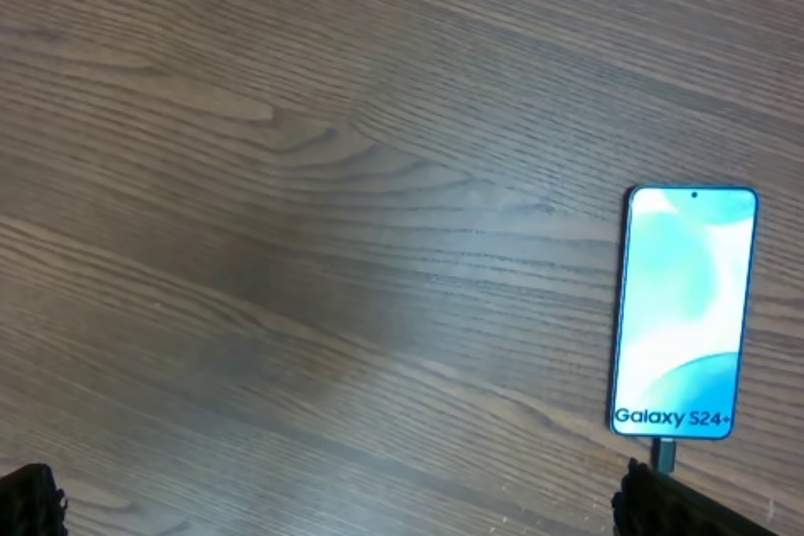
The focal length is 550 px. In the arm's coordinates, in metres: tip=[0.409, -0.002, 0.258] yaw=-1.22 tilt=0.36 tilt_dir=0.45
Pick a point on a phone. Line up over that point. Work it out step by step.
Phone: pixel (688, 235)
Spot straight below the gripper: (337, 318)
Gap right in the picture ≈ 0.213 m
Gap up in the picture ≈ 0.055 m
Picture right, in the arm's axes = (cos(yaw), sin(yaw)) = (cos(-1.22), sin(-1.22)) = (0.344, -0.939)
Picture up, in the arm's axes = (-sin(yaw), cos(yaw)) = (0.939, 0.344)
Move = gap right × picture right + gap up × picture up = 0.213 × (0.344, -0.939) + 0.055 × (0.939, 0.344) = (0.125, -0.181) m
Goal = tip + move = (0.409, -0.002) + (0.125, -0.181) = (0.534, -0.183) m
Distance to move = √(0.125² + (-0.181)²) = 0.220 m
Lined up before moving (within 0.02 m)? 0.220 ≥ 0.02, so no
